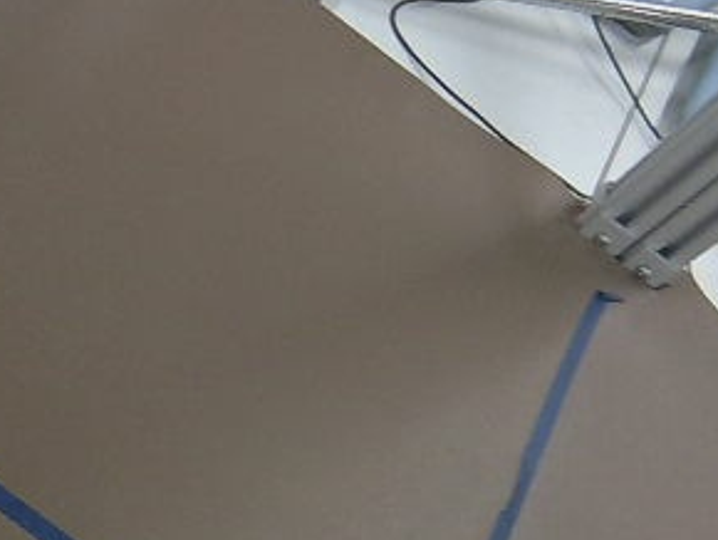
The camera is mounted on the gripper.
**Question:** Let me know the depth of pixel column 367, row 3.
a. 1967 mm
b. 4096 mm
c. 945 mm
**Answer:** c. 945 mm

**Question:** Let me know the depth of pixel column 367, row 174.
a. 1736 mm
b. 1089 mm
c. 683 mm
d. 429 mm
**Answer:** c. 683 mm

**Question:** Let me know the depth of pixel column 481, row 281.
a. 213 mm
b. 1224 mm
c. 683 mm
d. 381 mm
**Answer:** c. 683 mm

**Question:** Let me know the depth of pixel column 3, row 486.
a. 129 mm
b. 246 mm
c. 470 mm
d. 898 mm
**Answer:** c. 470 mm

**Question:** Let me know the depth of pixel column 238, row 6.
a. 342 mm
b. 707 mm
c. 80 mm
d. 166 mm
**Answer:** b. 707 mm

